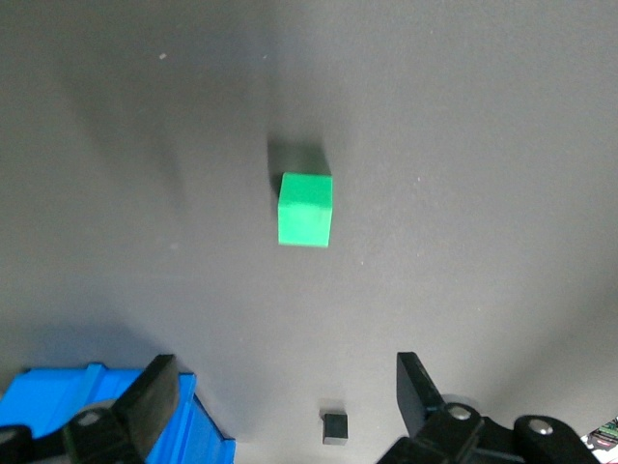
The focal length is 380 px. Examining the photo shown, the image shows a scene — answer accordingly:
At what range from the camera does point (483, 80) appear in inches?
8.27

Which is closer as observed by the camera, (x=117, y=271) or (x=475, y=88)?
(x=475, y=88)

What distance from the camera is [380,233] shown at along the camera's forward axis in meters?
0.299

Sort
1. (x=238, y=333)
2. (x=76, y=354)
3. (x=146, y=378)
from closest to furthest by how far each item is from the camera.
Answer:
(x=146, y=378) < (x=238, y=333) < (x=76, y=354)

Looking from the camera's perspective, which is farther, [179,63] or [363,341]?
[363,341]

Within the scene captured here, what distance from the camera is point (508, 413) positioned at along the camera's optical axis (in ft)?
1.800

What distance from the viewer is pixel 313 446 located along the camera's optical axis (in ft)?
2.284

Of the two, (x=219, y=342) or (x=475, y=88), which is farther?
(x=219, y=342)

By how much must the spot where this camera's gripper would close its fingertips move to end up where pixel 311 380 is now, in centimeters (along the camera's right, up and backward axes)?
(1.0, -12.8, -32.8)

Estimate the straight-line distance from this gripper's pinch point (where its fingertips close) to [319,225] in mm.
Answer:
110

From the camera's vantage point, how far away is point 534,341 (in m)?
0.403

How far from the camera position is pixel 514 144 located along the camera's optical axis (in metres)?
0.237

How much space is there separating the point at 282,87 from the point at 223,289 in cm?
20.9

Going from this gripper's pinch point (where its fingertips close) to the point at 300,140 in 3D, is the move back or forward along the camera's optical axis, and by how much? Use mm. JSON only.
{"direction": "forward", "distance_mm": 79}

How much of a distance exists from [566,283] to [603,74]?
195 millimetres

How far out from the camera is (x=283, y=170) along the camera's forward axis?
261 millimetres

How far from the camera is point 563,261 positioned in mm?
312

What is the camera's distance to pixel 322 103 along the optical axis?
0.225m

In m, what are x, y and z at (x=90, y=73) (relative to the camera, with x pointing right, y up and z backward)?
(-0.130, 0.095, -0.217)

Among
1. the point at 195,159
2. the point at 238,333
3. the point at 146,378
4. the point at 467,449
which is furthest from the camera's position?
the point at 238,333

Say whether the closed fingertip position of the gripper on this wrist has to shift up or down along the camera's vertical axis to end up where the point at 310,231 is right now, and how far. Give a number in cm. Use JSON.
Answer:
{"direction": "up", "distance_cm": 6.5}

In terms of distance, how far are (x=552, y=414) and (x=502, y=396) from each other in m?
0.105

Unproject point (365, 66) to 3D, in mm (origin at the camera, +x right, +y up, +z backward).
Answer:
(30, 95, -208)

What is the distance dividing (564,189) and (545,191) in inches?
0.50

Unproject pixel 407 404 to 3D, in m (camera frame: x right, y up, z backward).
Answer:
(0.034, -0.060, -0.134)

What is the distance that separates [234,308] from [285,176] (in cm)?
17.9

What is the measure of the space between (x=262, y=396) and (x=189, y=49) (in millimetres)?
471
